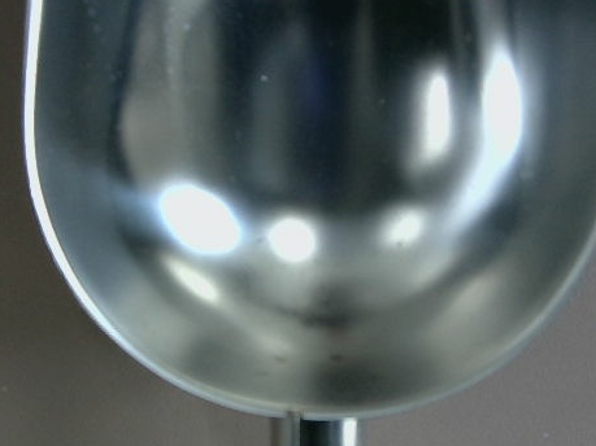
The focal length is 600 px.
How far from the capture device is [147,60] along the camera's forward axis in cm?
12.2

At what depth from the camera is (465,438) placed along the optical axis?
0.557 ft

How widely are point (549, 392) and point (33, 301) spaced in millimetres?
140

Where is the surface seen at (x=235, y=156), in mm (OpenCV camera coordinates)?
(-13, -14, 125)

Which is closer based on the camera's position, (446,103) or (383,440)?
(446,103)

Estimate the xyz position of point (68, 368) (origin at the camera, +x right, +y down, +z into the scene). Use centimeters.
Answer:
(-6.2, 4.0, 15.7)

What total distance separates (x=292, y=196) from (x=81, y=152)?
0.143 feet

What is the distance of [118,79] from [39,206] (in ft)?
0.100

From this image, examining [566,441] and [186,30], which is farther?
[566,441]

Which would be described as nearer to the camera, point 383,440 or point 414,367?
point 414,367

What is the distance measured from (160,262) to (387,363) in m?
0.049

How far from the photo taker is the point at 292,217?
0.124 metres

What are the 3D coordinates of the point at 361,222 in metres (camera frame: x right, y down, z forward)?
(0.013, 0.000, 0.124)

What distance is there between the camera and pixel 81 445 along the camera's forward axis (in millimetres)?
165

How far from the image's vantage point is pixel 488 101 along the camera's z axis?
12.6cm

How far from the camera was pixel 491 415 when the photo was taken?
6.60 inches

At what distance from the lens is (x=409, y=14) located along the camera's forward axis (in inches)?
4.88

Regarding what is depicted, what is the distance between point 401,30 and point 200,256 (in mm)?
61

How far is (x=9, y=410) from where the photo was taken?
0.161m

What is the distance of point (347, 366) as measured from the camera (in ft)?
0.375

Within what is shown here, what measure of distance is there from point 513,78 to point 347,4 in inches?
1.45
